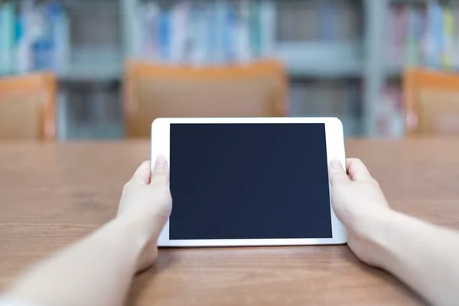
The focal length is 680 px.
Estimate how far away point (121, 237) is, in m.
0.649
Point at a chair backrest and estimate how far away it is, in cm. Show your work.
Pixel: (202, 92)
Edge pixels: (125, 97), (286, 86)
Size in the image = √((286 - 125)² + (97 - 86)²) = 161 px
Real size ≈ 38.1 cm
Depth = focal length × real size / size in the image = 680 × 38.1 / 161 = 160.9 cm
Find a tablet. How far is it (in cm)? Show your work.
Pixel: (249, 180)
Edge pixels: (153, 162), (329, 183)
Size in the image = √((329 - 153)² + (183 - 162)²) = 177 px
Real size ≈ 20.3 cm
Depth = focal length × real size / size in the image = 680 × 20.3 / 177 = 78.0 cm
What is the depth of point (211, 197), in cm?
77.0
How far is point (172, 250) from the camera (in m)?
0.737
